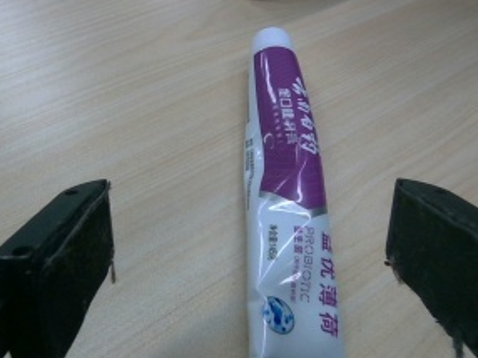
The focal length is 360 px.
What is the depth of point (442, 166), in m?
0.196
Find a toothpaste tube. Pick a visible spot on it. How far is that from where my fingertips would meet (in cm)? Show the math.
Where the fingertips would meet: pixel (253, 196), depth ≈ 11.4 cm
Toothpaste tube: pixel (291, 288), depth ≈ 12.9 cm
Forward = object depth − fingertip depth = 12.9 − 11.4 = 1.5 cm
Right of the fingertips ≈ 1.5 cm
Down from the fingertips ≈ 3.4 cm
Distance = √(forward² + right² + down²) = √(1.5² + 1.5² + 3.4²) = 4.0 cm
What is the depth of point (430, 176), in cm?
19.2
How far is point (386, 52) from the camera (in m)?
0.262
